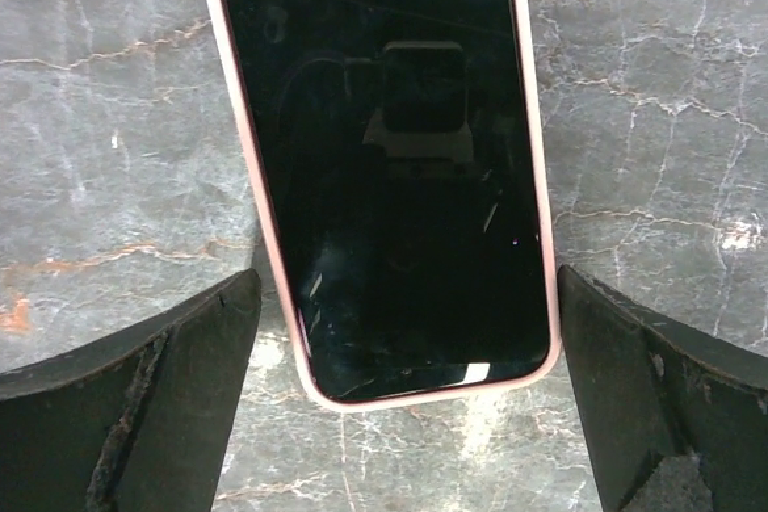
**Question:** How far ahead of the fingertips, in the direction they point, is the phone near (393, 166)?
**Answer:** That'd be 0.6 inches.

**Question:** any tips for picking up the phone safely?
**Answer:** grip gently by the side edges, don't press the screen

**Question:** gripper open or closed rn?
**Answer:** The gripper is open, with its two fingers spread apart.

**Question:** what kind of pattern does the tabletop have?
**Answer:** grey marble-like with pale and rusty veins

